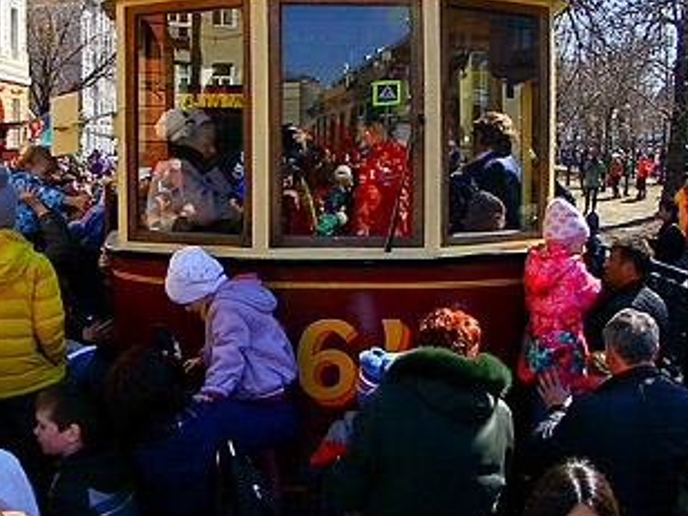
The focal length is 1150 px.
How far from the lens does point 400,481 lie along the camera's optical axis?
372 cm

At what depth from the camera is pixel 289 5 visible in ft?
17.7

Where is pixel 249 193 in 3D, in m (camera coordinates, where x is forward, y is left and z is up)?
(5.49, 0.46, 0.31)

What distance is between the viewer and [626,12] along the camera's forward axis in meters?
17.9

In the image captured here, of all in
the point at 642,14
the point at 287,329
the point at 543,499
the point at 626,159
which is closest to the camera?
the point at 543,499

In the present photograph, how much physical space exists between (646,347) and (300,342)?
172 centimetres

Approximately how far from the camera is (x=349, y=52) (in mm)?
5466

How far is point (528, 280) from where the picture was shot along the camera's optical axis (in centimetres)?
558

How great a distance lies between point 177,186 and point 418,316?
1356 millimetres

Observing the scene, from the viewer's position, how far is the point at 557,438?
4.34 m

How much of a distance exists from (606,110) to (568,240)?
22344mm

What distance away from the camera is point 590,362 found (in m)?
5.02

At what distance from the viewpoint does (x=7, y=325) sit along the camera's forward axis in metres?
4.95

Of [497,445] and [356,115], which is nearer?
[497,445]

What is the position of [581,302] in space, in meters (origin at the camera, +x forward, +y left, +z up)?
(5.41, -1.08, -0.21)

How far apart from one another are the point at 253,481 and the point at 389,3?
2456mm

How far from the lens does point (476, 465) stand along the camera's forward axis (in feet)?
12.3

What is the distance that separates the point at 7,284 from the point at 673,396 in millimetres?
2783

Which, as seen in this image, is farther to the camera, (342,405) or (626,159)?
(626,159)

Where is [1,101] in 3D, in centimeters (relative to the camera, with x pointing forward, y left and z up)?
(4508, 1374, 627)

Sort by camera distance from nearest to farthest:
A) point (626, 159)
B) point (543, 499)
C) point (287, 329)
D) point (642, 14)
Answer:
point (543, 499) < point (287, 329) < point (642, 14) < point (626, 159)

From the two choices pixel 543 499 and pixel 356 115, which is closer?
pixel 543 499

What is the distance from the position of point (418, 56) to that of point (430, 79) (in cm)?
12
